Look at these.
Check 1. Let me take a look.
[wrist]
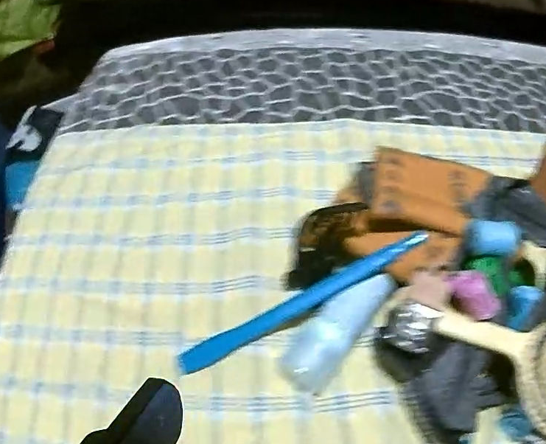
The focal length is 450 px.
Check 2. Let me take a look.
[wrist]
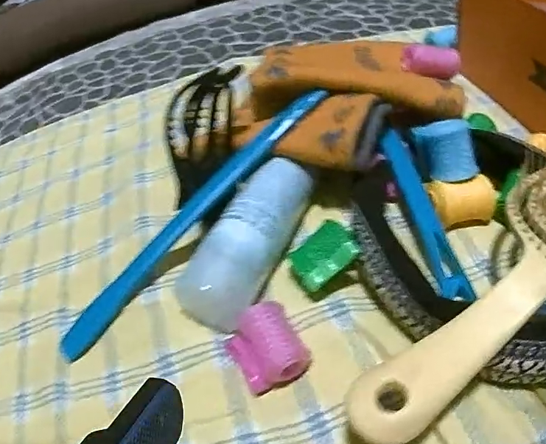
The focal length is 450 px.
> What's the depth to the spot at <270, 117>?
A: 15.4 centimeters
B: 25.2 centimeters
B
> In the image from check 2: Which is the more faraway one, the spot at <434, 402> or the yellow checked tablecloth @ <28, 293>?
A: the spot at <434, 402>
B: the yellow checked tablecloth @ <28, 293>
B
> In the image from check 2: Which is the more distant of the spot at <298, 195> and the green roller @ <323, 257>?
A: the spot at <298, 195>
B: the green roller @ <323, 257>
A
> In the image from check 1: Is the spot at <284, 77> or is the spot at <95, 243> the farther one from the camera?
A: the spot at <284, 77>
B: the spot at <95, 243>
A
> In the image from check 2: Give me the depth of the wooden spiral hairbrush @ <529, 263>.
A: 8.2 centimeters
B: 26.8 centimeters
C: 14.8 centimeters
C
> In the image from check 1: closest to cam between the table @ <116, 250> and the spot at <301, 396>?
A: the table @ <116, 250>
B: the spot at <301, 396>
B
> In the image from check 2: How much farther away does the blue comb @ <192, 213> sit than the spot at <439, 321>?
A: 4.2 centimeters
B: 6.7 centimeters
B
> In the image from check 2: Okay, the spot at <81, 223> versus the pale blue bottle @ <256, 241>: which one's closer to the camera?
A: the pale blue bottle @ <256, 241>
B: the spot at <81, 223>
A
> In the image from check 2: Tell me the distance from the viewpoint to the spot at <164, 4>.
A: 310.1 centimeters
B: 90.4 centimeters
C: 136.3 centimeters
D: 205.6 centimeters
B
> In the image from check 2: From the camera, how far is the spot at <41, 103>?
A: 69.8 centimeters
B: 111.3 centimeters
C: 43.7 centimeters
C
